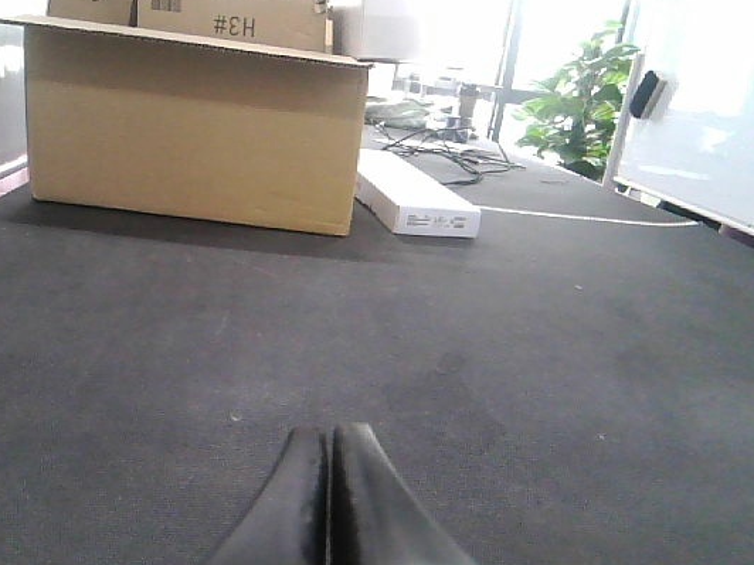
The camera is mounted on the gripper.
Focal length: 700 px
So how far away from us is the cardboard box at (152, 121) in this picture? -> ~93.9 cm
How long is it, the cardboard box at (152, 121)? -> ~44.2 cm
